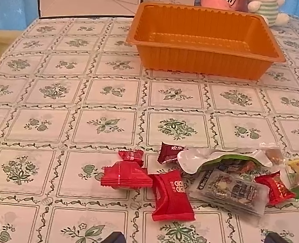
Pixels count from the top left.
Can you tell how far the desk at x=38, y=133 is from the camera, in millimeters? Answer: Approx. 423 mm.
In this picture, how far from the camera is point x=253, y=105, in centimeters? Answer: Approx. 49.2 cm.
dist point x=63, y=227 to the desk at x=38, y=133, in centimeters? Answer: Approx. 16.2 cm.
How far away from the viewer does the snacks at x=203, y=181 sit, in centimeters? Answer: Approx. 33.7 cm.
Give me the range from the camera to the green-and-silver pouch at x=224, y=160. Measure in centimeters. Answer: Approx. 35.3 cm.
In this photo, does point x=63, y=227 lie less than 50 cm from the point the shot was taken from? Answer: Yes.
